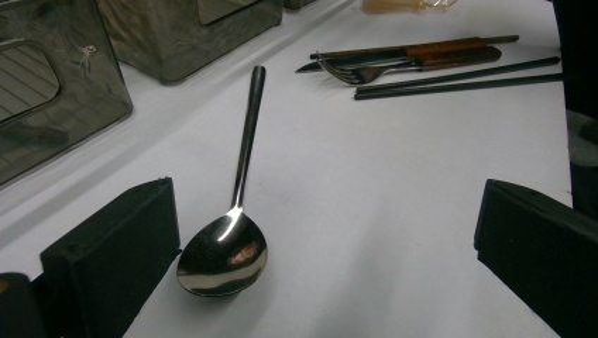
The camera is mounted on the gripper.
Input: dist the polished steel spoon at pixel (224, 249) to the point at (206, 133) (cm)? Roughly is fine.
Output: about 9 cm
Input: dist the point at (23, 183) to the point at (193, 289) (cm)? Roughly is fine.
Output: about 12 cm
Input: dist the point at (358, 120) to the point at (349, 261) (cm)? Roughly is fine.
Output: about 11 cm
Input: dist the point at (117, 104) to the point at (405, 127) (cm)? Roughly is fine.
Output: about 19 cm
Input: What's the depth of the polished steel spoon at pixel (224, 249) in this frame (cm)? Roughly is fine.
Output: about 12 cm
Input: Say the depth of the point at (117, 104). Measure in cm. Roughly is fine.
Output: about 18 cm
